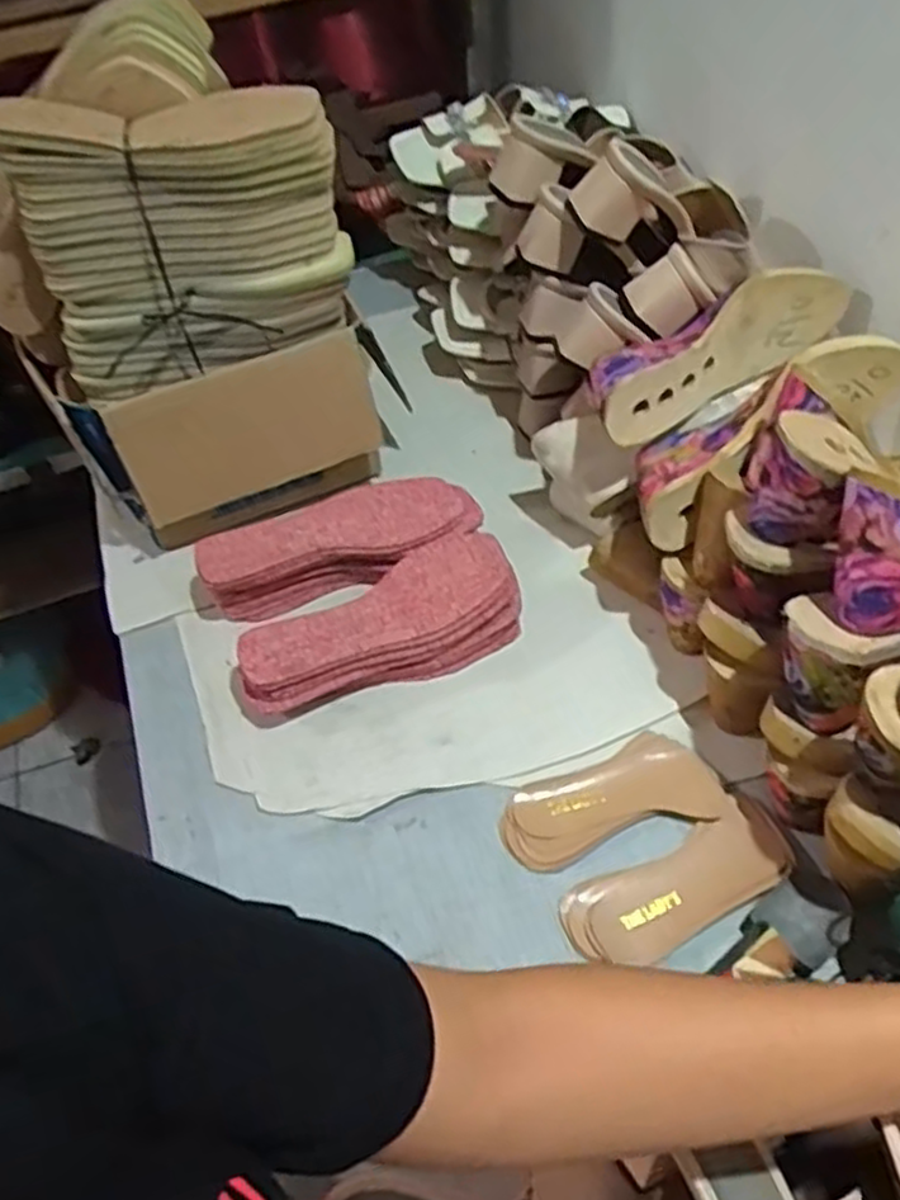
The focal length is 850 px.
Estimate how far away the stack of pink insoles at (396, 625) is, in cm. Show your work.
Edge pixels: (245, 702), (515, 573)
Actual span ≈ 26.0 cm
Apparent span = √((515 - 245)² + (702 - 573)²) = 299 px
Depth = focal length · actual span / apparent span = 850 · 26.0 / 299 = 73.9 cm
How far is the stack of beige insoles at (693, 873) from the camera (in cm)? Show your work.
Edge pixels: (575, 950), (781, 832)
Actual span ≈ 17.3 cm
Apparent span = √((781 - 575)² + (950 - 832)²) = 237 px
Depth = focal length · actual span / apparent span = 850 · 17.3 / 237 = 62.0 cm
